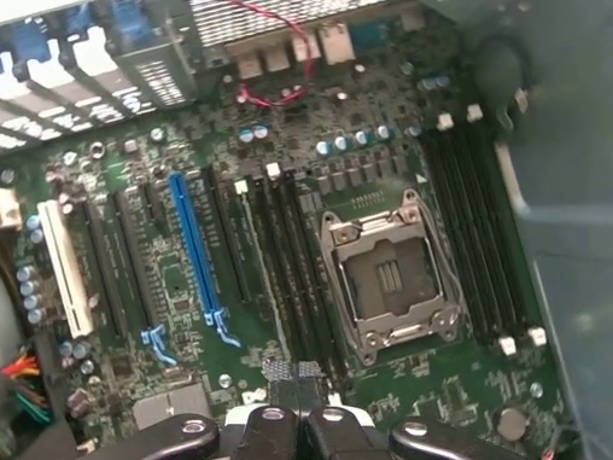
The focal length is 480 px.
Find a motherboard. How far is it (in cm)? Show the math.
Position in the image: (210, 242)
Endpoints: (58, 348), (514, 223)
Span in pixels = sqrt((514 - 58)^2 + (348 - 223)^2) = 473 px
Physical span: about 30.6 cm
Depth = focal length * physical span / span in pixels = 480 * 30.6 / 473 = 31.1 cm
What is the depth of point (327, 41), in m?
0.286
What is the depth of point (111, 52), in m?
0.203
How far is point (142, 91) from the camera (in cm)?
25.8
